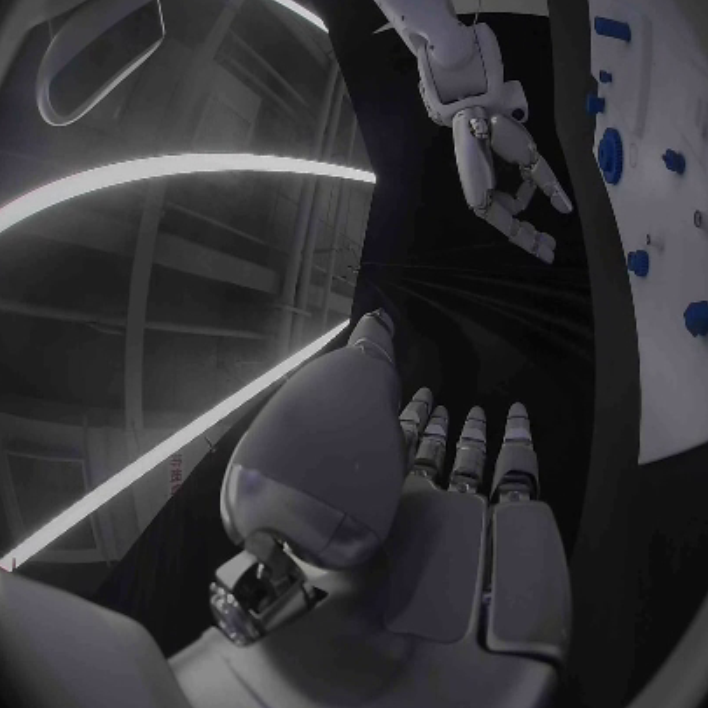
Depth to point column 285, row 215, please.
220 cm from the camera.

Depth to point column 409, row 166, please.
130 cm from the camera.

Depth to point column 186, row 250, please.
146 cm from the camera.

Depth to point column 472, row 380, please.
77 cm from the camera.

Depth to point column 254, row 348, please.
219 cm from the camera.

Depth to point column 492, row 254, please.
95 cm from the camera.

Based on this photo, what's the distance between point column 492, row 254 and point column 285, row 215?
Looks like 197 cm.

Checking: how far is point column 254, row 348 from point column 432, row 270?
They're about 174 cm apart.

